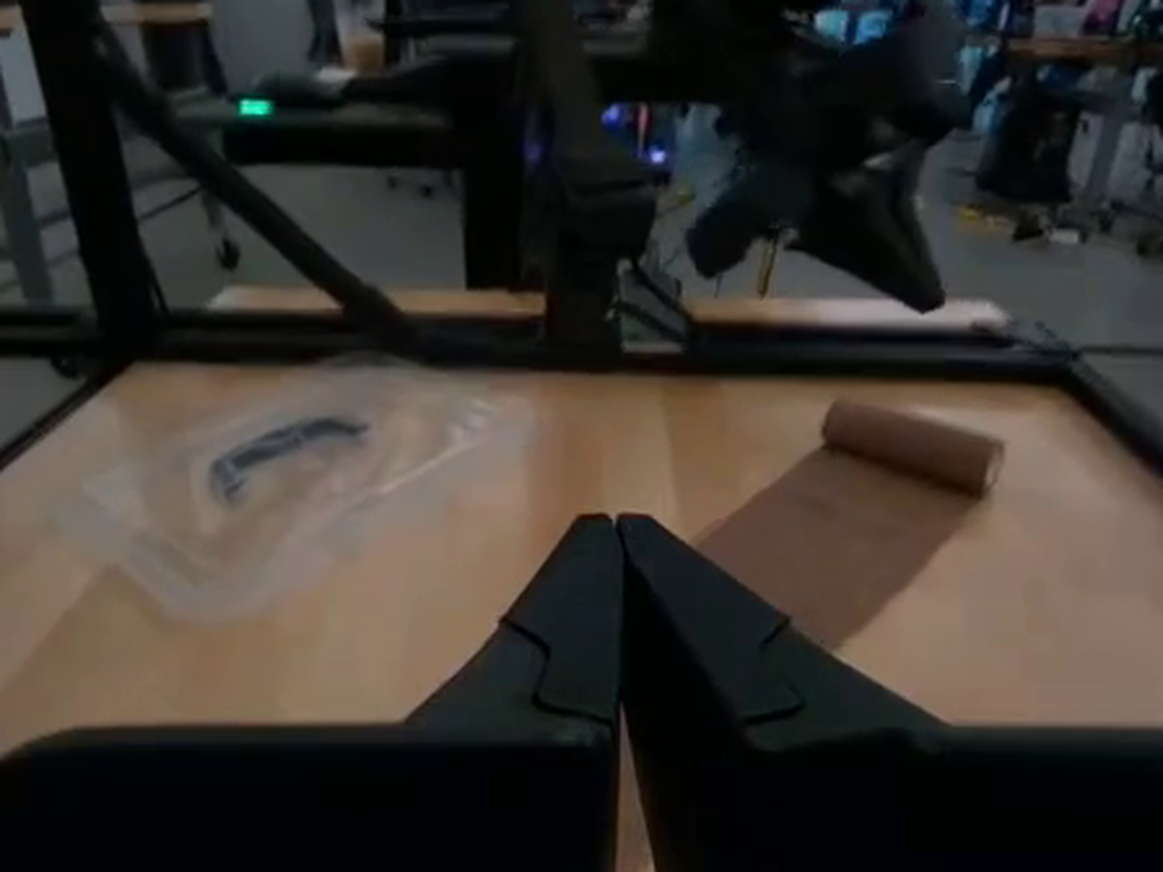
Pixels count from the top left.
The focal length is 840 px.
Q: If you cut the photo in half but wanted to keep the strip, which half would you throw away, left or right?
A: Left
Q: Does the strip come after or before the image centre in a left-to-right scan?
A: After
